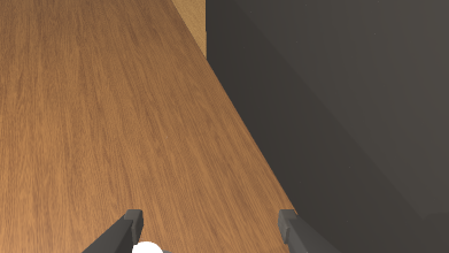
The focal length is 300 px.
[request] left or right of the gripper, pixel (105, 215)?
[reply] left
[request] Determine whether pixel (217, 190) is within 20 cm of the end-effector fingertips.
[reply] nope
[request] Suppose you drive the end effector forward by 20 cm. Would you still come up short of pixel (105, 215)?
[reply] yep
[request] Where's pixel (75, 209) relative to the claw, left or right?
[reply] left
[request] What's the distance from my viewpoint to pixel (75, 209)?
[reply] 45.9 cm
